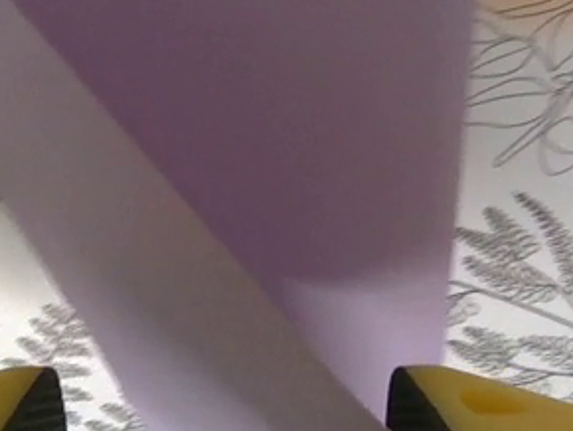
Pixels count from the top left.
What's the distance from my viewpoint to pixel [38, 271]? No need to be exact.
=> 5 inches
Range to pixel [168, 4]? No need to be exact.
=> 4 inches
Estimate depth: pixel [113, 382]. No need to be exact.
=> 5 inches
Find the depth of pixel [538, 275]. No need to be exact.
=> 6 inches
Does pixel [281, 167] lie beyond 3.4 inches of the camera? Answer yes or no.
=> Yes
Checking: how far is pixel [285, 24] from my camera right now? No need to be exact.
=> 5 inches
